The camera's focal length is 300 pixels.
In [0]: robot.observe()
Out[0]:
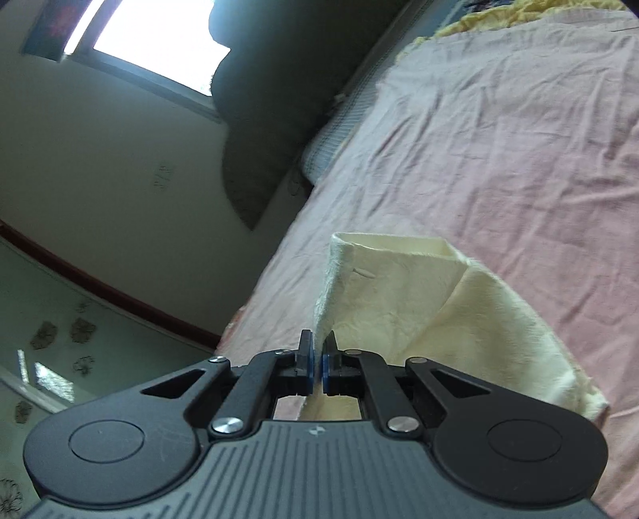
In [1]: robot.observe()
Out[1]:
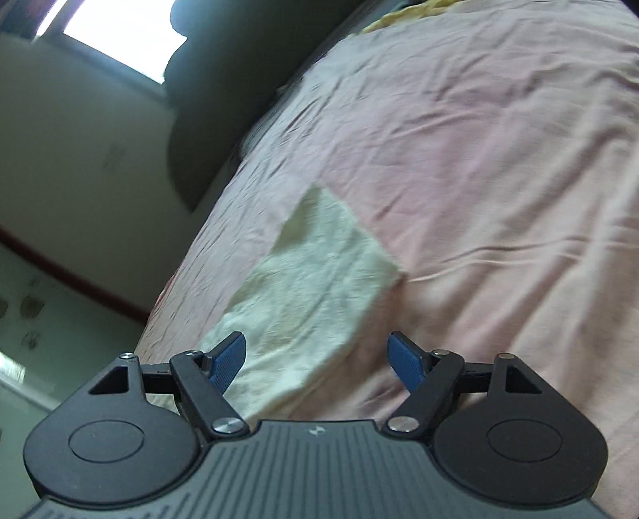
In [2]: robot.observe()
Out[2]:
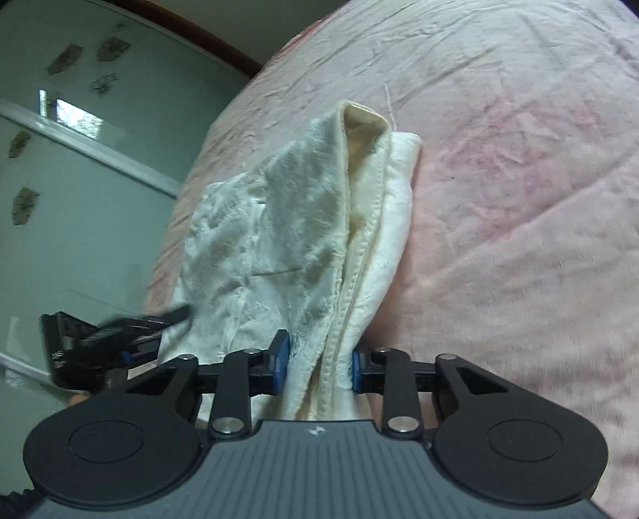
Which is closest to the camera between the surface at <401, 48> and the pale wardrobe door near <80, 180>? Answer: surface at <401, 48>
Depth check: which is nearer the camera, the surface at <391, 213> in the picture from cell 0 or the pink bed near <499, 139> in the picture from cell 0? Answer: pink bed near <499, 139> in the picture from cell 0
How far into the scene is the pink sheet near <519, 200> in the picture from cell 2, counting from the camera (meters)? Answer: 0.111
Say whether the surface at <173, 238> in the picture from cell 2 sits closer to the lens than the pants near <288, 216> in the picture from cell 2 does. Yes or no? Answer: No.
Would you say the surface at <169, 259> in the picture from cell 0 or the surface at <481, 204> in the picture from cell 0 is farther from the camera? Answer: surface at <169, 259> in the picture from cell 0
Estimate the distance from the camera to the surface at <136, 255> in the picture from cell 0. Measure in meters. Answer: 1.405
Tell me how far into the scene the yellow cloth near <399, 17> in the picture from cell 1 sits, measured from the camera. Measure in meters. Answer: 0.418
